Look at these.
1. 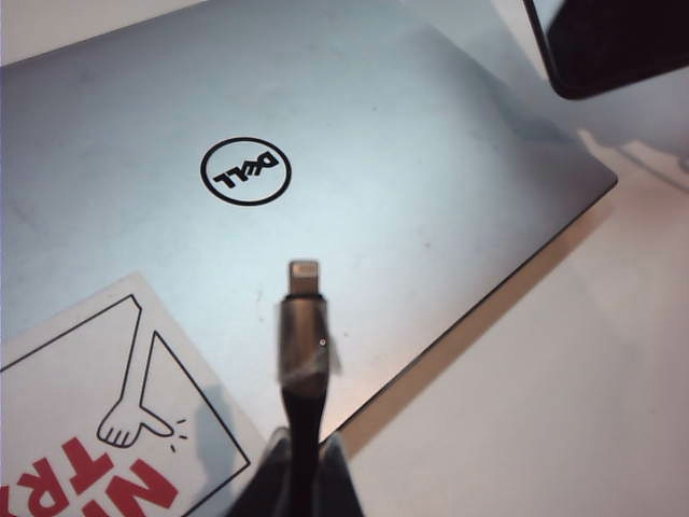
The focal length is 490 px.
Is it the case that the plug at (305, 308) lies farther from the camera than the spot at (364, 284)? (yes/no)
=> No.
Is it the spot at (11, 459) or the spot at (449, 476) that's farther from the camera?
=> spot at (449, 476)
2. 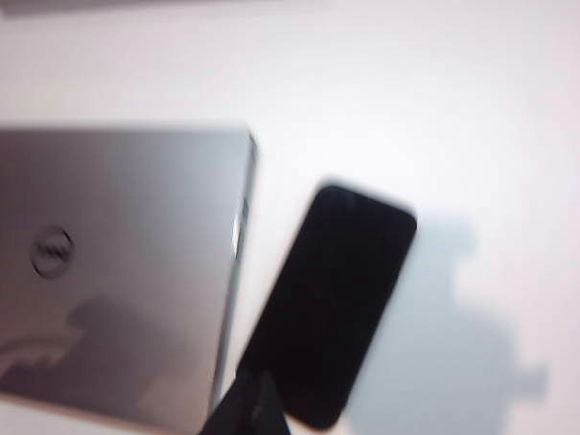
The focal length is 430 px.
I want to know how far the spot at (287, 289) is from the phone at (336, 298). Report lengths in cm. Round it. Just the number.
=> 4
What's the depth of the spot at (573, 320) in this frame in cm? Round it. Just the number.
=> 27
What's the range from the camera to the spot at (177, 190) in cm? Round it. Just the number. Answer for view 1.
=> 21
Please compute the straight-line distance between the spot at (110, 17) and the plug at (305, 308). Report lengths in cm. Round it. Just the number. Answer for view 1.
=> 28
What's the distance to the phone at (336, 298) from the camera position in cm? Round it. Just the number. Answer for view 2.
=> 30
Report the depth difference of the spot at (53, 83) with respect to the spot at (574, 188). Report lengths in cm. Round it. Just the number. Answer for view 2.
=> 15
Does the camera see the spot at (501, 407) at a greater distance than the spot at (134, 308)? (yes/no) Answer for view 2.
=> No.
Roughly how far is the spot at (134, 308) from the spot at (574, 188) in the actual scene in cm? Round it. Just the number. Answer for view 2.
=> 32
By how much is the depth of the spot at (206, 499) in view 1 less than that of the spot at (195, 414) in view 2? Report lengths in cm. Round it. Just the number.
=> 15
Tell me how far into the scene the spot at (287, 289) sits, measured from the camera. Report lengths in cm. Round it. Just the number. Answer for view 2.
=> 31
